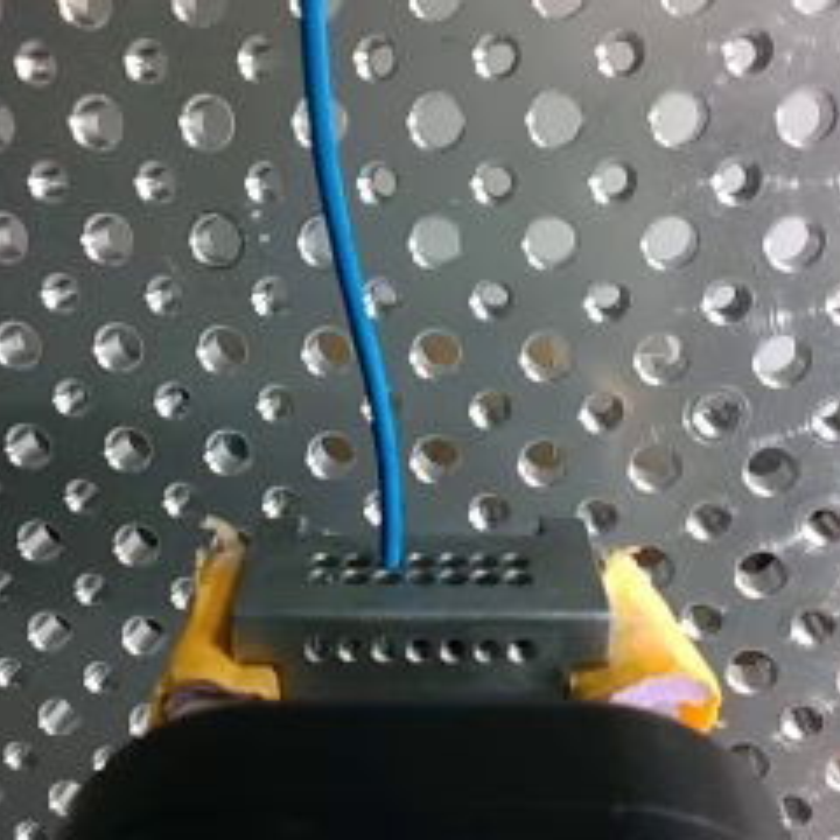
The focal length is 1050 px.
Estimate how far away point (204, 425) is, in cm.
20.1
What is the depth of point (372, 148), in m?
0.182
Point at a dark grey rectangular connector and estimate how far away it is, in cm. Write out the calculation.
Pixel: (474, 624)
Edge pixels: (235, 612), (606, 608)
Size in the image = √((606 − 235)² + (612 − 608)²) = 371 px
True size ≈ 4.3 cm
Depth = focal length × true size / size in the image = 1050 × 4.3 / 371 = 12.2 cm
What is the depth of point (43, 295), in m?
0.198
